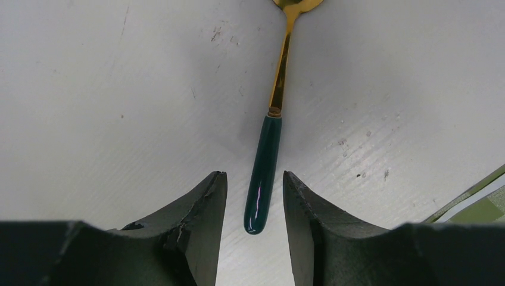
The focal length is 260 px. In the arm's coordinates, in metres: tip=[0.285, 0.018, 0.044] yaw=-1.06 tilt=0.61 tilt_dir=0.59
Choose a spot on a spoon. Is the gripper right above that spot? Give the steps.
Spoon: at (265, 169)
Going straight down, the gripper lands at: (257, 165)
Error right in the picture ≈ 0.005 m
Error up in the picture ≈ -0.003 m
Picture right, in the arm's axes = (cos(yaw), sin(yaw)) = (cos(-1.06), sin(-1.06)) = (0.489, -0.872)
Picture up, in the arm's axes = (-sin(yaw), cos(yaw)) = (0.872, 0.489)
Move = error right × picture right + error up × picture up = 0.005 × (0.489, -0.872) + (-0.003) × (0.872, 0.489) = (0.000, -0.006) m
New position = tip + move = (0.285, 0.018) + (0.000, -0.006) = (0.285, 0.012) m
Distance to move = √(0.000² + (-0.006)²) = 0.006 m
Lined up (within 0.02 m)? 0.006 < 0.02, so yes
